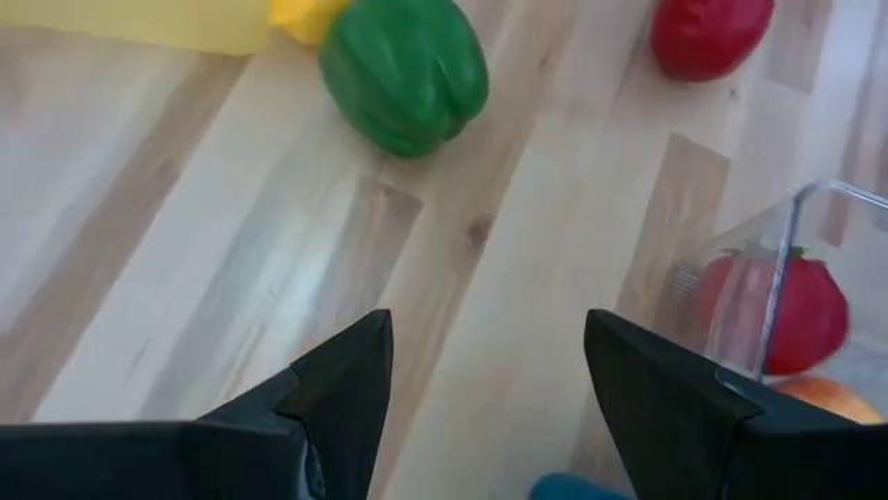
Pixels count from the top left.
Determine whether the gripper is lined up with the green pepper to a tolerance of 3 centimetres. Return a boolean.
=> False
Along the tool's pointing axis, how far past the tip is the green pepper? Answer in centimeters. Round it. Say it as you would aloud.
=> Thirteen centimetres
